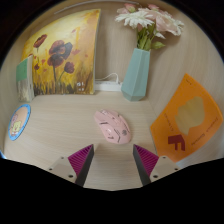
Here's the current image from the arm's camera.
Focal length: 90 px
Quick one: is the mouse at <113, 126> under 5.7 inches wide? Yes.
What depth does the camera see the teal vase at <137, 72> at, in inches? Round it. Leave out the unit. 10
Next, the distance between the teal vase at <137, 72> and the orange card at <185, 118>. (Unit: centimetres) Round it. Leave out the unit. 19
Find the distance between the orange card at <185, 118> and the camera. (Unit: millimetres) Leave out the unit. 121
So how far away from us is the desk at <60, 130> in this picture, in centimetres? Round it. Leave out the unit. 22
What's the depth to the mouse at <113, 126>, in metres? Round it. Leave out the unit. 0.20
